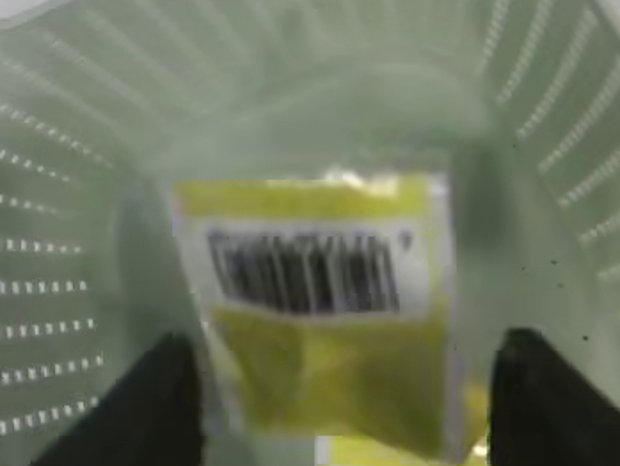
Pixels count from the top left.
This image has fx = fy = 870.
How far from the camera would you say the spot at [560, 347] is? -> 23 cm.
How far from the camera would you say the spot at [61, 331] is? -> 23 cm.
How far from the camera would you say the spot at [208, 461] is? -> 24 cm.
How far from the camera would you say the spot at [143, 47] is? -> 21 cm.
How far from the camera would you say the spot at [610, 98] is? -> 23 cm.
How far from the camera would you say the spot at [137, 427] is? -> 9 cm.
